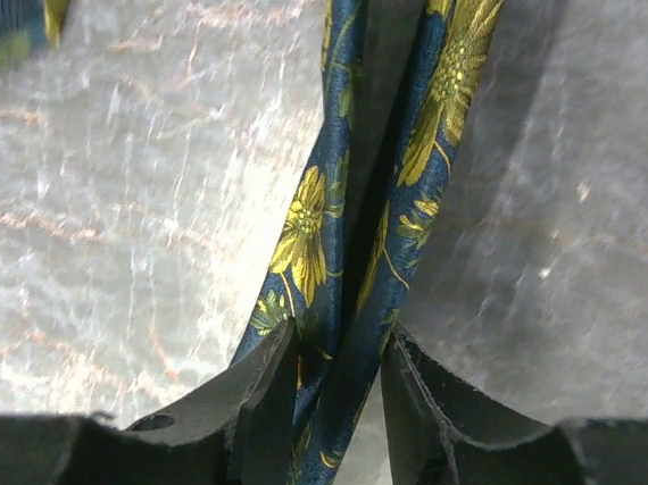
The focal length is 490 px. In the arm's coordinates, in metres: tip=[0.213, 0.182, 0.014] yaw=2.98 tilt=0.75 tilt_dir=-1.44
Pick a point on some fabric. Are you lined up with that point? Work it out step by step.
Fabric: at (343, 315)
Spot straight below the gripper: (337, 329)
Gap right in the picture ~ 0.004 m
Gap up in the picture ~ 0.007 m
Picture right, in the arm's axes = (cos(yaw), sin(yaw)) = (cos(2.98), sin(2.98)) = (-0.987, 0.161)
Picture up, in the arm's axes = (-sin(yaw), cos(yaw)) = (-0.161, -0.987)
Move = gap right * picture right + gap up * picture up = 0.004 * (-0.987, 0.161) + 0.007 * (-0.161, -0.987) = (-0.005, -0.006) m
Goal = tip + move = (0.213, 0.182) + (-0.005, -0.006) = (0.208, 0.176) m
Length of the move = sqrt((-0.005)**2 + (-0.006)**2) = 0.008 m
Lined up (within 0.02 m)? 0.008 < 0.02, so yes
